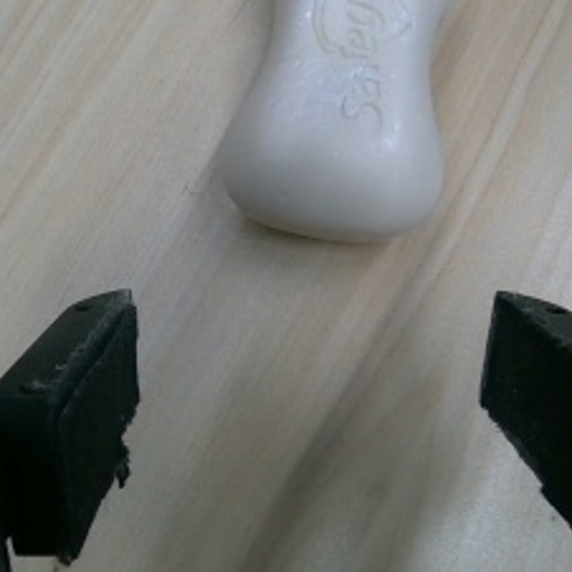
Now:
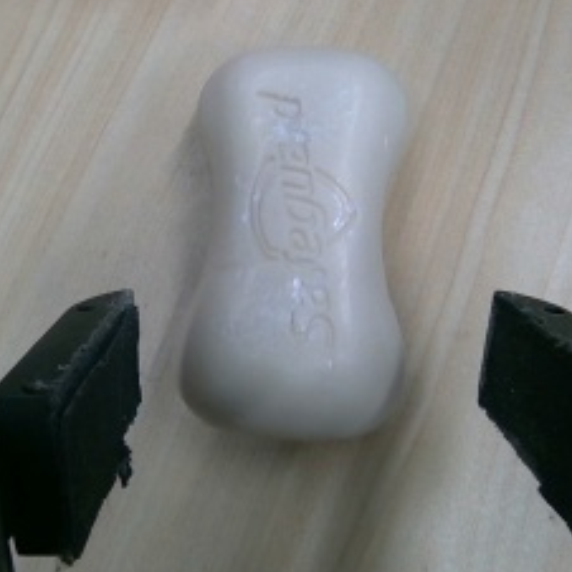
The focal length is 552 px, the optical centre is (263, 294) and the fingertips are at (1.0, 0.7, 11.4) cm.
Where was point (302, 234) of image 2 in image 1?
[359, 34]
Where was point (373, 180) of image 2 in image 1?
[430, 0]
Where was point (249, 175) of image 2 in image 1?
out of view
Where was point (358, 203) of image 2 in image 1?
[414, 17]
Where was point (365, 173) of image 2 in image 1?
out of view
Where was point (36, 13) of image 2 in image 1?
out of view
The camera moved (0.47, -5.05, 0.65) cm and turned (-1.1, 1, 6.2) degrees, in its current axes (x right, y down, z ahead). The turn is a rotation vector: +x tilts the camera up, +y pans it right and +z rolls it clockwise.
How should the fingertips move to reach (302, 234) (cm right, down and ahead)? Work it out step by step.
Match in image 1: (359, 34)
Lens distortion: small
Corrected for the turn = (359, 34) rotated by (1.1, -1, -6.2) degrees = (321, 13)
Parallax in y = 13 − 234 = -221 px
Pixels from centre = 13 − 294 = -281 px
Depth = (focal length × move down − pixels from centre × move ahead) / parallax = (552 × (-5.05) − (-281) × 0.65) / (-221) = (-2787.6 − (-182.65)) / (-221) = -2604.95 / (-221) = 11.8 cm
Right of the camera = (x − centre x) × depth / focal length = (302 − 263) × 11.8 / 552 = 0.8 cm
Down from the camera = (y − centre y) × depth / focal length = (234 − 294) × 11.8 / 552 = -1.3 cm
From the fingertips = (right, down, depth) − fingertips = (0.8, -1.3, 11.8) − (1.0, 0.7, 11.4) = (-0.2, -2.0, 0.4) cm
Would closing now pinch that exact spot? maybe
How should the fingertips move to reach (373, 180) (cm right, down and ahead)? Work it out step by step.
Match in image 1: (430, 0)
Lens distortion: small
Corrected for the turn = (430, 0) rotated by (1.1, -1, -6.2) degrees = (388, -28)
Parallax in y = -28 − 180 = -208 px
Pixels from centre = -28 − 294 = -322 px
Depth = (focal length × move down − pixels from centre × move ahead) / parallax = (552 × (-5.05) − (-322) × 0.65) / (-208) = (-2787.6 − (-209.3)) / (-208) = -2578.3 / (-208) = 12.4 cm
Right of the camera = (x − centre x) × depth / focal length = (373 − 263) × 12.4 / 552 = 2.5 cm
Down from the camera = (y − centre y) × depth / focal length = (180 − 294) × 12.4 / 552 = -2.6 cm
From the fingertips = (right, down, depth) − fingertips = (2.5, -2.6, 12.4) − (1.0, 0.7, 11.4) = (1.5, -3.3, 1.0) cm
Would closing now pinch that exact spot? no
